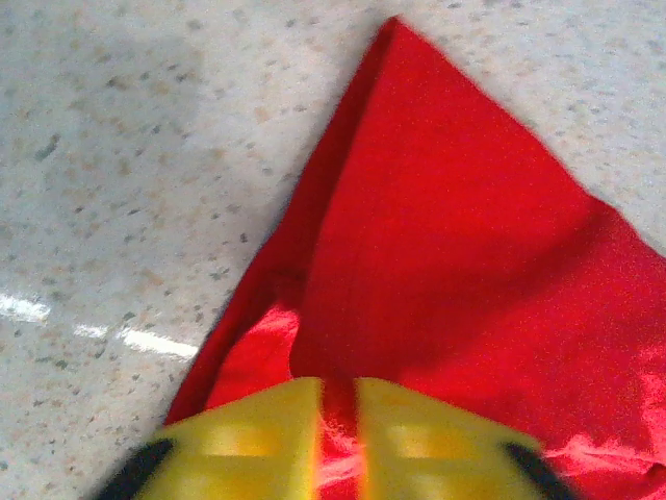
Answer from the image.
Question: Give me the range from the camera to the spot at pixel (484, 386).
Answer: approx. 199 mm

Question: How far apart are the spot at pixel (34, 461) and the spot at pixel (445, 264) in real space, point to point?
Answer: approx. 163 mm

Question: By how much does the camera's distance to the spot at pixel (630, 188) exceed its distance to the spot at pixel (445, 264)?
Answer: approx. 38 mm

Question: Could you estimate how far the spot at pixel (34, 461) is from the camera?
Answer: approx. 133 mm

Question: Distance from the spot at pixel (469, 219) to the spot at pixel (484, 386)?
Answer: approx. 88 mm

Question: which is nearer, the spot at pixel (133, 102) or the spot at pixel (566, 411)
Answer: the spot at pixel (133, 102)

